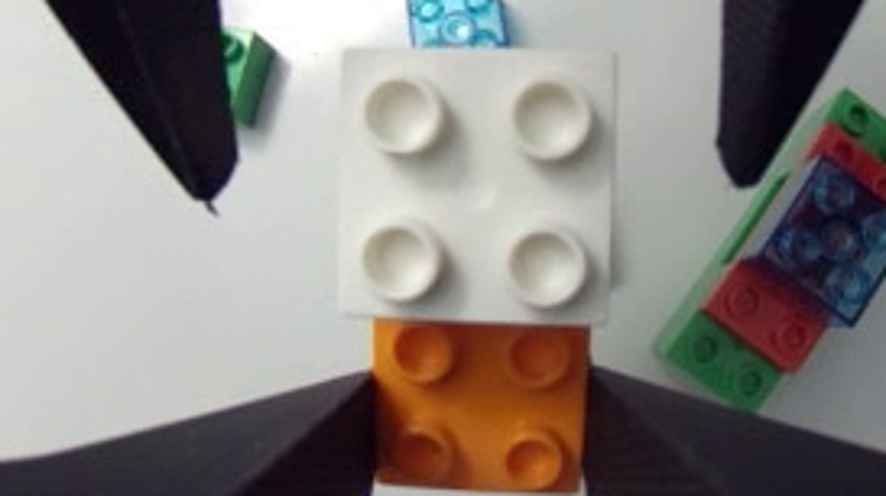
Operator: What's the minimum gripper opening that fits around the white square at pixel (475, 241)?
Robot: 3.0 centimetres
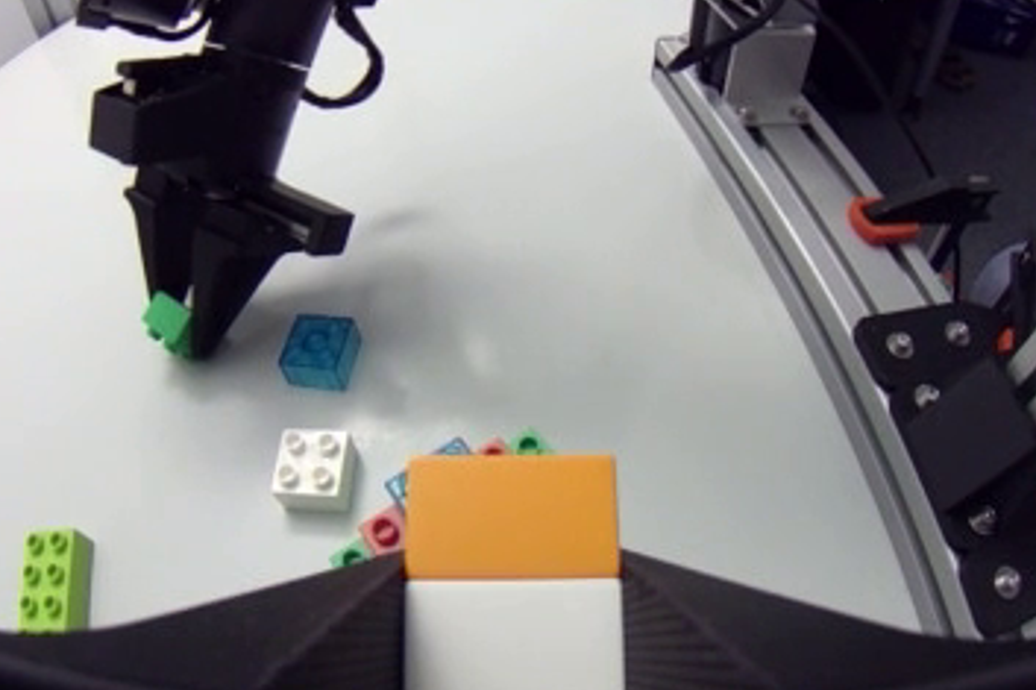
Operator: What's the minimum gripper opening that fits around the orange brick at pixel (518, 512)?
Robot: 1.8 centimetres
